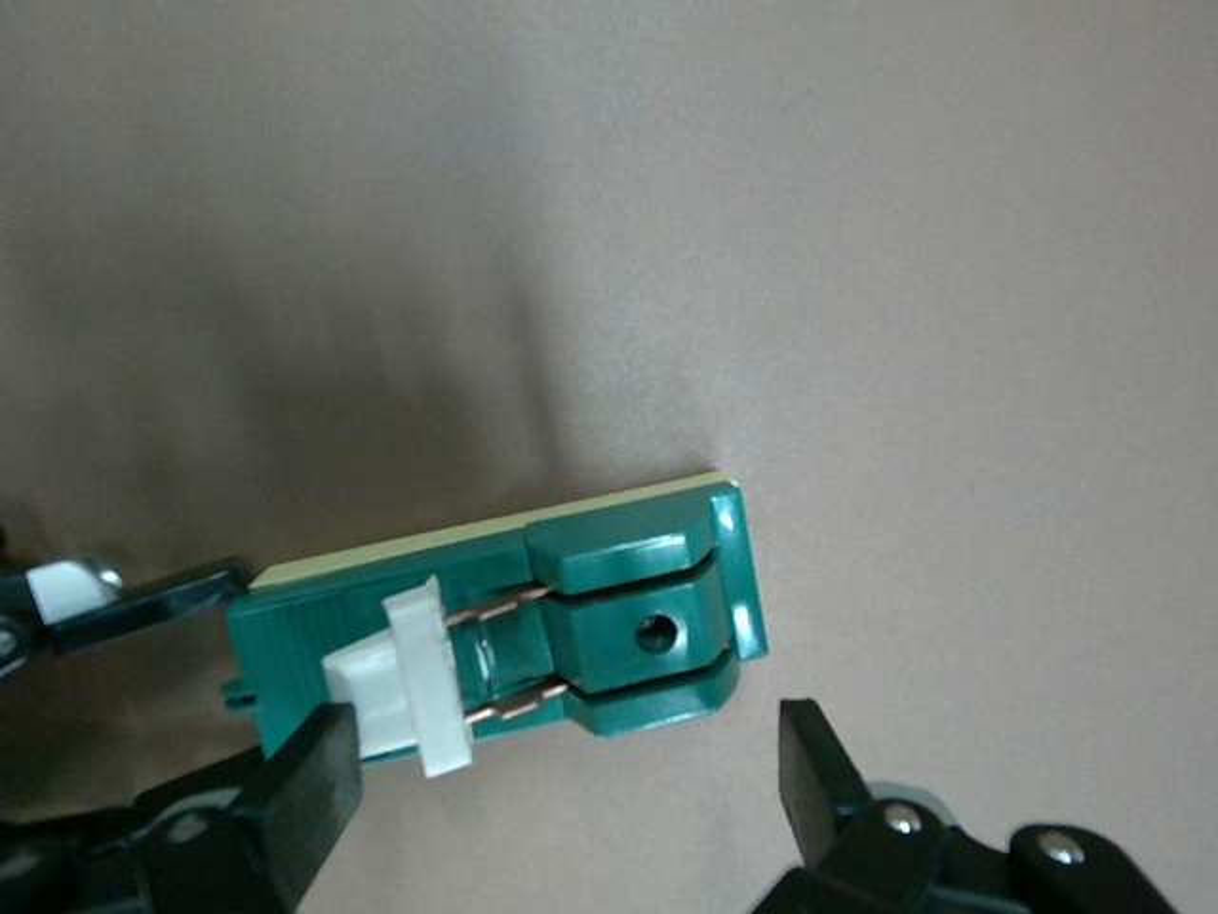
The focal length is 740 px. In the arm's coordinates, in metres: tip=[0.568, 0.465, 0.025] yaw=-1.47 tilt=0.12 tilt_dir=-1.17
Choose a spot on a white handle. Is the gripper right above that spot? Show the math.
White handle: pixel (400, 682)
Spot straight below the gripper: (565, 724)
Offset right in the image ~ -0.034 m
Offset up in the image ~ 0.016 m
Image right, in the arm's axes = (cos(yaw), sin(yaw)) = (cos(-1.47), sin(-1.47)) = (0.101, -0.995)
Image up, in the arm's axes = (-sin(yaw), cos(yaw)) = (0.995, 0.101)
Move = offset right * image right + offset up * image up = -0.034 * (0.101, -0.995) + 0.016 * (0.995, 0.101) = (0.012, 0.035) m
New position = tip + move = (0.568, 0.465) + (0.012, 0.035) = (0.580, 0.500) m
Distance to move = sqrt(0.012**2 + 0.035**2) = 0.037 m
Lined up (within 0.02 m)? 0.037 >= 0.02, so no
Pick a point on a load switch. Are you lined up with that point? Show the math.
Load switch: pixel (495, 610)
Spot straight below the gripper: (565, 724)
Offset right in the image ~ -0.014 m
Offset up in the image ~ 0.029 m
Image right, in the arm's axes = (cos(yaw), sin(yaw)) = (cos(-1.47), sin(-1.47)) = (0.101, -0.995)
Image up, in the arm's axes = (-sin(yaw), cos(yaw)) = (0.995, 0.101)
Move = offset right * image right + offset up * image up = -0.014 * (0.101, -0.995) + 0.029 * (0.995, 0.101) = (0.027, 0.017) m
New position = tip + move = (0.568, 0.465) + (0.027, 0.017) = (0.595, 0.482) m
Distance to move = sqrt(0.027**2 + 0.017**2) = 0.032 m
Lined up (within 0.02 m)? 0.032 >= 0.02, so no
